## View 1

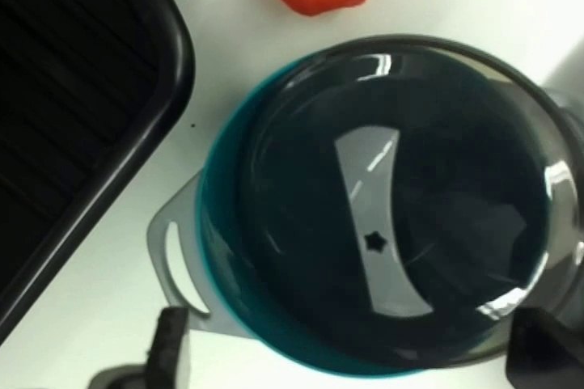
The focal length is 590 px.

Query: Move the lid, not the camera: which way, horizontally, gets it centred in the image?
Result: Left.
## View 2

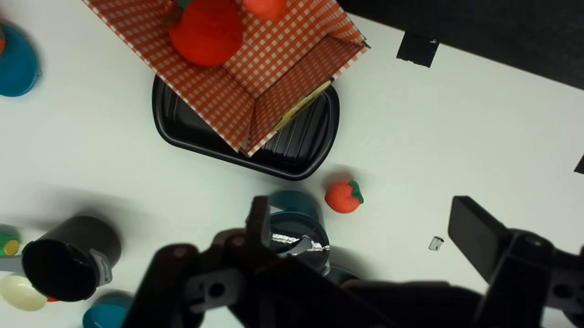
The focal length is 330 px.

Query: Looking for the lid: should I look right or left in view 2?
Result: Left.
